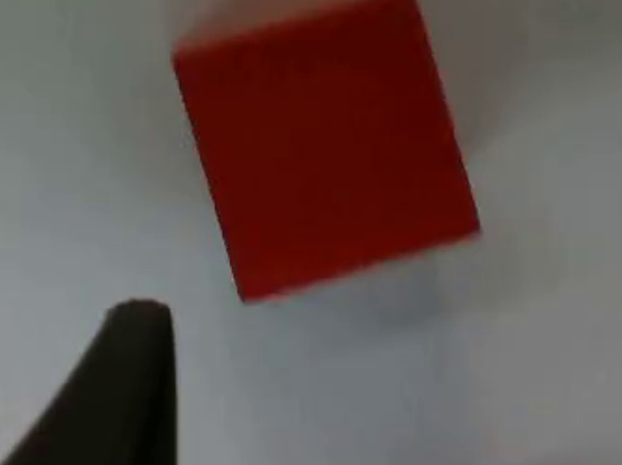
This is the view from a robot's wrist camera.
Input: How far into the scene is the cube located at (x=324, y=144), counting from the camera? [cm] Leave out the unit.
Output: 20.4
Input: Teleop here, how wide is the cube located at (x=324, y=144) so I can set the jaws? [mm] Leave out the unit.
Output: 45
